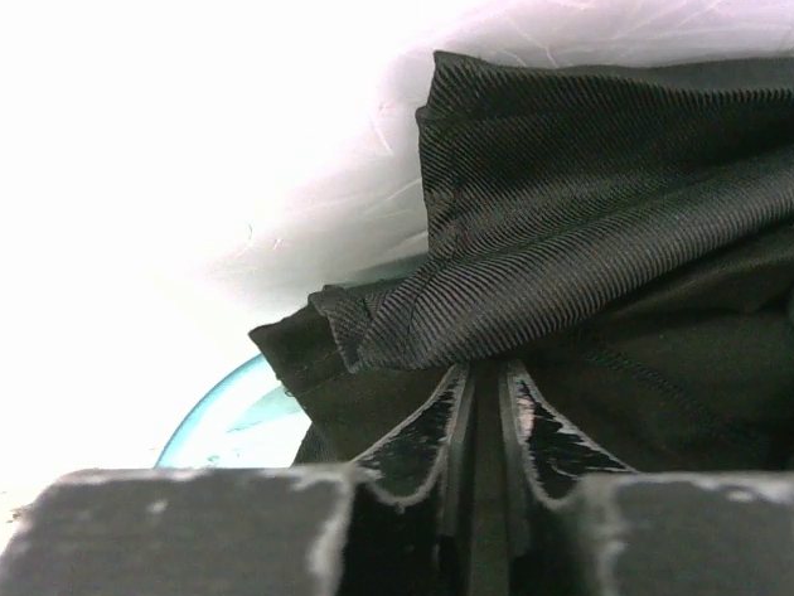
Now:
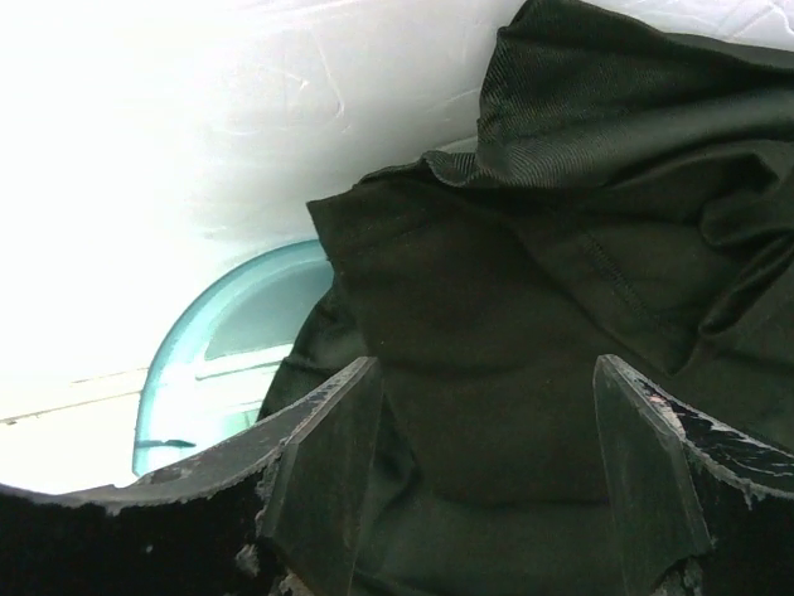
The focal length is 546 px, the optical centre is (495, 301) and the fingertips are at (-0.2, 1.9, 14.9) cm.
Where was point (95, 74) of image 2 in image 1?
out of view
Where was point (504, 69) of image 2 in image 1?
[444, 158]
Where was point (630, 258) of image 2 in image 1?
[679, 365]
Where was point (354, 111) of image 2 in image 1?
[275, 226]
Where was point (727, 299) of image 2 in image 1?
out of view
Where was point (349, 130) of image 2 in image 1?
[282, 243]
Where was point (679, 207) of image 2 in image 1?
[749, 298]
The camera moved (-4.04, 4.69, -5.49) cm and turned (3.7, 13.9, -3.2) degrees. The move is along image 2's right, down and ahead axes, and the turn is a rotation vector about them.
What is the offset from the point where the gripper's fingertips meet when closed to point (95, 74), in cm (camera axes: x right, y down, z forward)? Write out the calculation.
Same point in image 1: out of view, so can't triangulate
Depth ≈ 13.6 cm
Right of the camera = (x − centre x) × depth / focal length = (95 − 495) × 13.6 / 546 = -10.0 cm
Down from the camera = (y − centre y) × depth / focal length = (74 − 301) × 13.6 / 546 = -5.7 cm
Offset = (right, down, depth) − fingertips = (-10.0, -5.7, 13.6) − (-0.2, 1.9, 14.9) = (-9.8, -7.6, -1.3) cm
Between the fingers? no
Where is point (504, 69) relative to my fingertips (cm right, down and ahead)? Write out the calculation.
Same point in image 1: (444, 158)
Lens distortion: small
Without the rotation = (444, 158) rotated by (-3.7, -13.9, 3.2) degrees = (314, 182)
Parallax in x = 314 − 504 = -190 px
Pixels from centre = 314 − 495 = -181 px
Depth = (focal length × move right − pixels from centre × move ahead) / parallax = (546 × (-4.04) − (-181) × (-5.49)) / (-190) = (-2205.84 − 993.69) / (-190) = -3199.53 / (-190) = 16.8 cm
Right of the camera = (x − centre x) × depth / focal length = (504 − 495) × 16.8 / 546 = 0.3 cm
Down from the camera = (y − centre y) × depth / focal length = (69 − 301) × 16.8 / 546 = -7.1 cm
Offset = (right, down, depth) − fingertips = (0.3, -7.1, 16.8) − (-0.2, 1.9, 14.9) = (0.5, -9.0, 1.9) cm
Between the fingers? no
